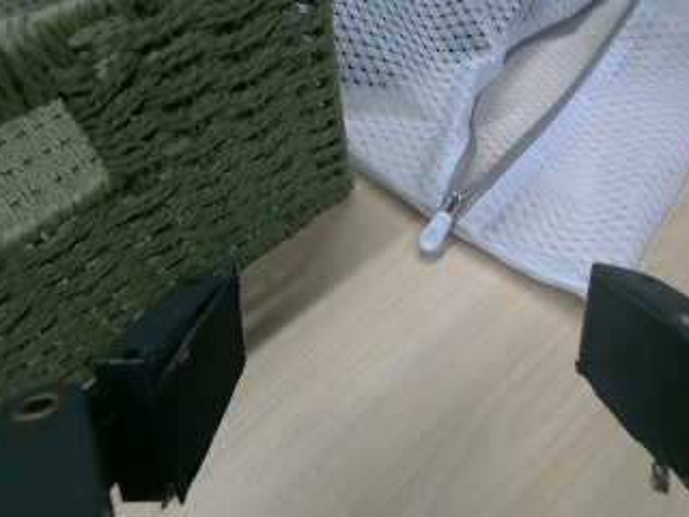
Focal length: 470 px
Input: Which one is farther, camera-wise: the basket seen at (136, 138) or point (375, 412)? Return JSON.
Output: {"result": "point (375, 412)"}
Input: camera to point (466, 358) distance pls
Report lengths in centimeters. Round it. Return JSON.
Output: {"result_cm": 18}
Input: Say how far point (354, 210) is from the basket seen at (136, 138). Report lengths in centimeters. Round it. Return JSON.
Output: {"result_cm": 11}
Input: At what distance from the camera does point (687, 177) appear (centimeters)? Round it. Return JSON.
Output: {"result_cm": 22}
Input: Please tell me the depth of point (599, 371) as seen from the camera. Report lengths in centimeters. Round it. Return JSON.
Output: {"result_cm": 9}
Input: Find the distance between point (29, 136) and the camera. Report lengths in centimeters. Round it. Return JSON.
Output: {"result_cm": 27}
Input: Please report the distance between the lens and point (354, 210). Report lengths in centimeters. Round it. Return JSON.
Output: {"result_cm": 23}
